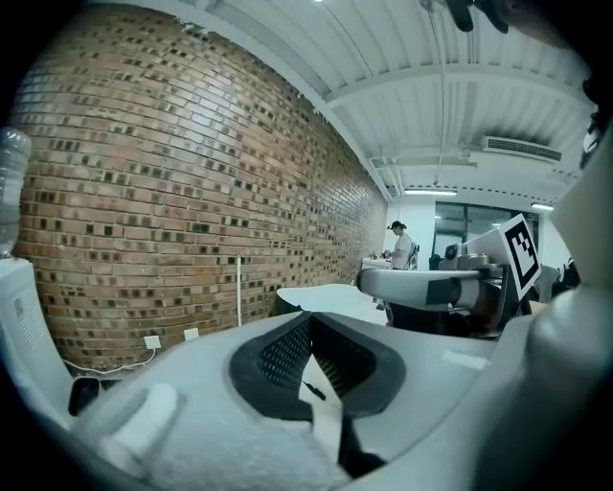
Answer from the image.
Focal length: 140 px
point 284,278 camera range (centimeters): 120.9
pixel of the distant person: 401,244
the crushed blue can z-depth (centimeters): Not in this picture
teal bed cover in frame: No
